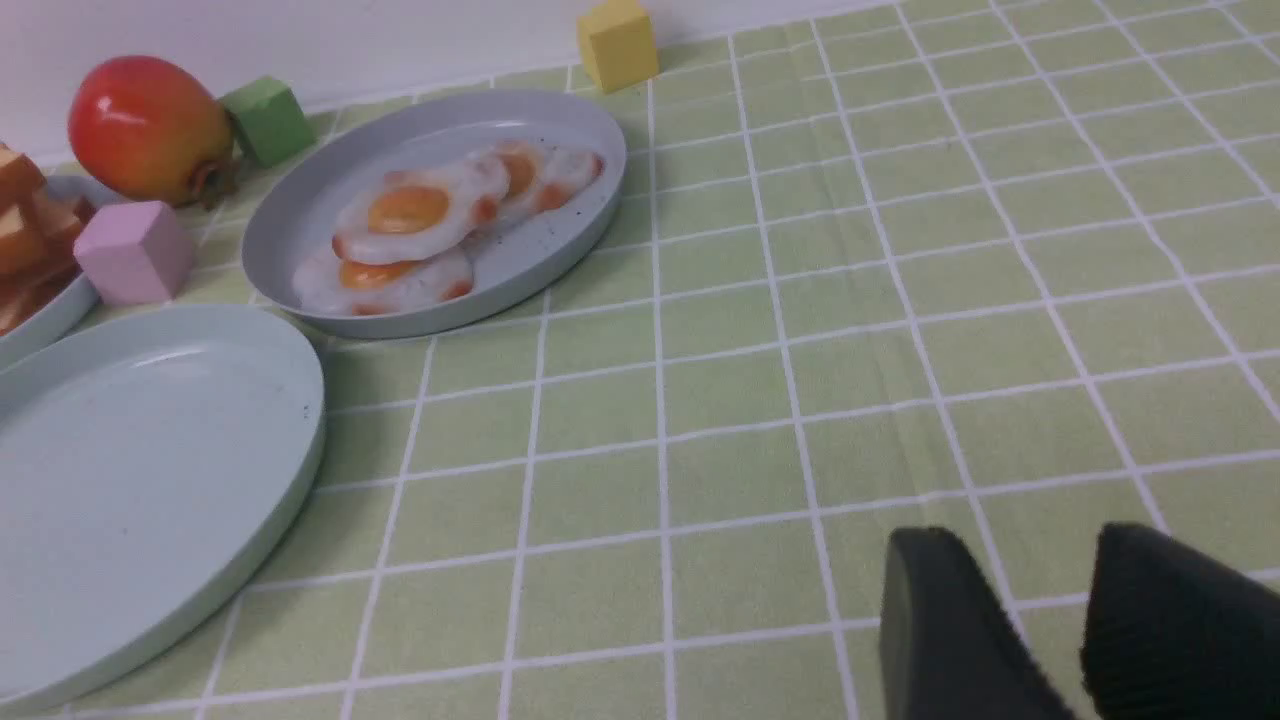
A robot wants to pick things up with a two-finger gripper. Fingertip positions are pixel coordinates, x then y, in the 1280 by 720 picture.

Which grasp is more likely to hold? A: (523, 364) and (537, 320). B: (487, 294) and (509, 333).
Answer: B

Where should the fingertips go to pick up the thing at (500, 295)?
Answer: [[480, 282], [514, 347]]

